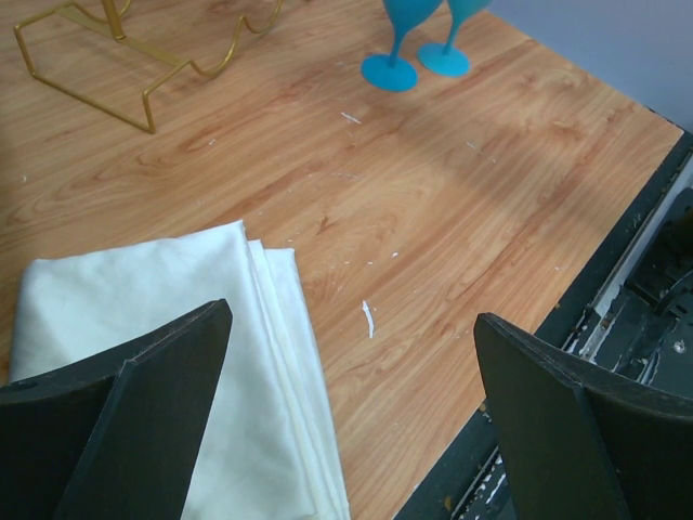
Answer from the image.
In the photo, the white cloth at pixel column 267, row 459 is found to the left of the gripper.
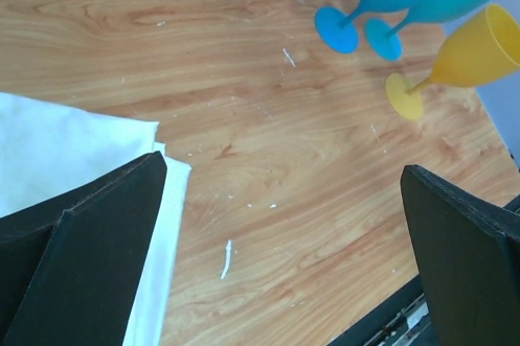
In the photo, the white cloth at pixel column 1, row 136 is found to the left of the gripper.
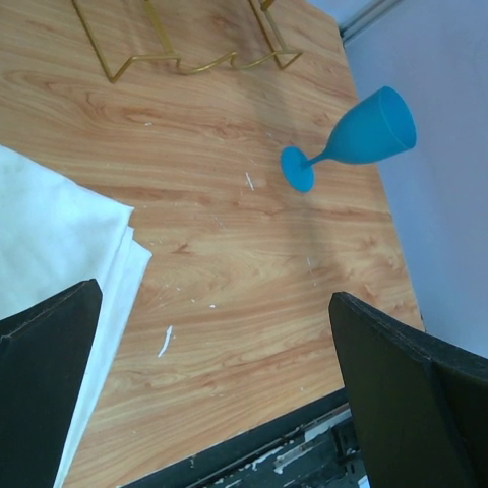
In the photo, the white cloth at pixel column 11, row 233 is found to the left of the gripper.
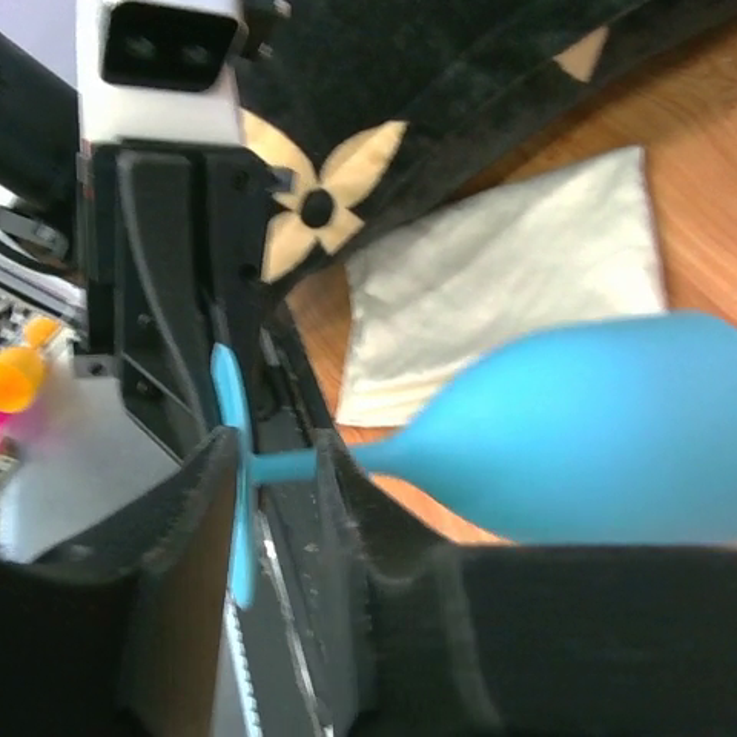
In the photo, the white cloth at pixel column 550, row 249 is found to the right of the gripper.
